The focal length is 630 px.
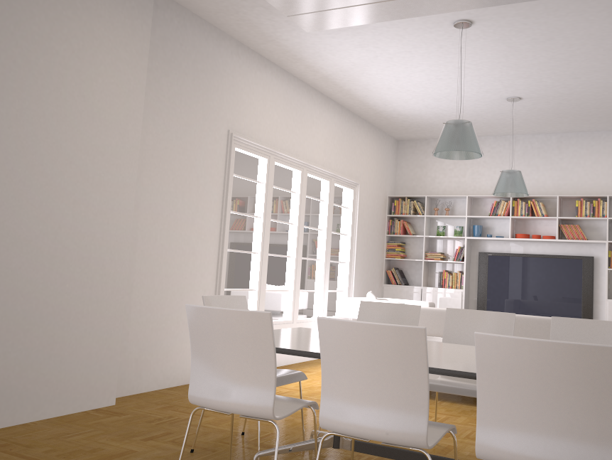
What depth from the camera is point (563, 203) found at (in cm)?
940

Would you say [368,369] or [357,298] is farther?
[357,298]

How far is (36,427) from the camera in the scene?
4181 millimetres

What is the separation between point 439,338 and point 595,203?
4005mm

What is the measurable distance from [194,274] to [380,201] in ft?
15.7

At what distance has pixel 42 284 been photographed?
4353mm

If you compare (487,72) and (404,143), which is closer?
(487,72)

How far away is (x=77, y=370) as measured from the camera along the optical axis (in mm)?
4646

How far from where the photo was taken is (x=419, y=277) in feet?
34.0

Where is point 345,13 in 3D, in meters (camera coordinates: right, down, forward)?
(0.34, -1.84, 5.29)

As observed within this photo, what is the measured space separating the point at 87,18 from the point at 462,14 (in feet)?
10.5

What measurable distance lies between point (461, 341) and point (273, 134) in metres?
3.76

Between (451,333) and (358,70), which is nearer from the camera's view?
(451,333)

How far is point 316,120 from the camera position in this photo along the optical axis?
8.18 meters

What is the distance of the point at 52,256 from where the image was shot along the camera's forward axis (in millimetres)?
4412

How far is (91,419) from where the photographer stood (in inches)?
177

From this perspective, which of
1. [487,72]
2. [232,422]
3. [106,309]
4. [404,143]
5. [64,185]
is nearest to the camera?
[232,422]

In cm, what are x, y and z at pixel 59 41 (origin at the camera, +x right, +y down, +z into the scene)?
(-173, -132, 439)

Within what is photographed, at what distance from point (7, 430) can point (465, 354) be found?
2.89m

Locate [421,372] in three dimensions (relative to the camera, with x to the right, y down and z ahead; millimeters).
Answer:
(452, 558, 2480)

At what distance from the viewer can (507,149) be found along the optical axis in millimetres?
9947

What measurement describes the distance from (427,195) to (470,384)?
6.81m

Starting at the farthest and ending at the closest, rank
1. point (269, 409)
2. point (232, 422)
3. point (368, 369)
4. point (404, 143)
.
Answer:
point (404, 143) > point (232, 422) > point (269, 409) > point (368, 369)
